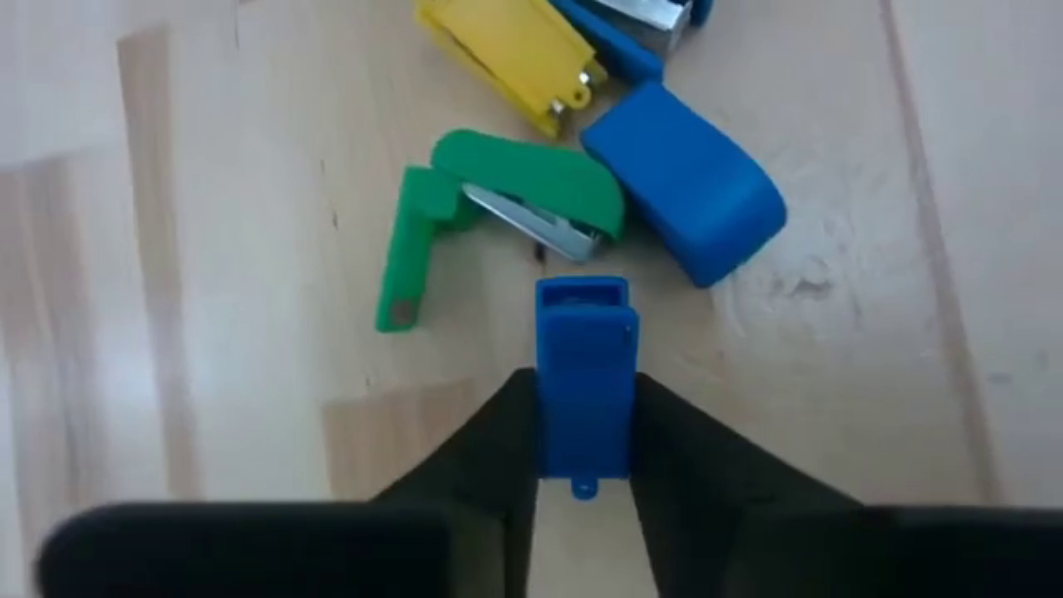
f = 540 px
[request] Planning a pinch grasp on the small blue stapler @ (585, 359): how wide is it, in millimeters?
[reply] 15 mm
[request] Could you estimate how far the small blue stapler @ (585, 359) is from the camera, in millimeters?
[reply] 86 mm
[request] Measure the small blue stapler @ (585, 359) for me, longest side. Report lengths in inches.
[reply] 1.6 in
